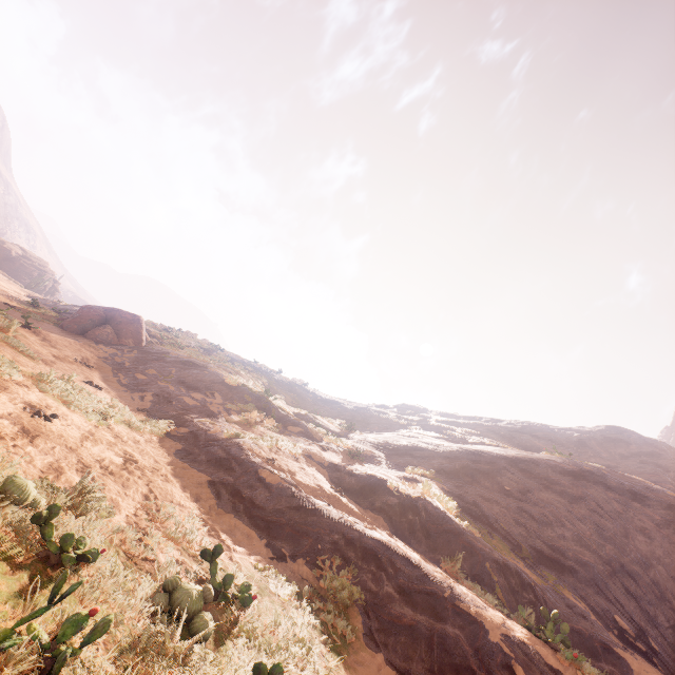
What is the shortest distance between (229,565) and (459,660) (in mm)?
3490

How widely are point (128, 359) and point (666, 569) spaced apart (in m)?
22.3

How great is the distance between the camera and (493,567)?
26.4 feet

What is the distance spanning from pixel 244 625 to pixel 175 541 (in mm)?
1590

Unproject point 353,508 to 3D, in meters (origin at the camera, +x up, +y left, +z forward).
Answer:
(-4.17, -0.40, 8.22)

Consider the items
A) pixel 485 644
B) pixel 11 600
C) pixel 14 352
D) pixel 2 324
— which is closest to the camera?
pixel 11 600

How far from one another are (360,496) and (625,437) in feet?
99.8

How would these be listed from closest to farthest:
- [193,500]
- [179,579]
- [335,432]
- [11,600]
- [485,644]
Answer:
[11,600] → [179,579] → [485,644] → [193,500] → [335,432]

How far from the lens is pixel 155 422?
1026 centimetres

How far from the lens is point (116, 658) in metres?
2.45

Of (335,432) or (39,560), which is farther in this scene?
(335,432)

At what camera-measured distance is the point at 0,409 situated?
5.04m

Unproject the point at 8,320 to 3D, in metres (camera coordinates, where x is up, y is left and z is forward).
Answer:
(0.60, 11.38, 11.69)

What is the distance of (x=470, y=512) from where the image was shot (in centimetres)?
1079

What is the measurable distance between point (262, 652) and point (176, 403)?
10.6 metres

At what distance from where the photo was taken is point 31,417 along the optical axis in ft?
18.3

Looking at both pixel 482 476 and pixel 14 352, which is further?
pixel 482 476

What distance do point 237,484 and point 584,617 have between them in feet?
27.7

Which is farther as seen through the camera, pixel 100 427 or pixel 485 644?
pixel 100 427

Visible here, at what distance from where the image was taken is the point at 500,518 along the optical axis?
1104 cm

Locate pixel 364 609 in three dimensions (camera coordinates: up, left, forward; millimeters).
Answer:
(-4199, -416, 5219)

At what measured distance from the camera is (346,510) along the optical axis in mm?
7656

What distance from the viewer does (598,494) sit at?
1341 centimetres
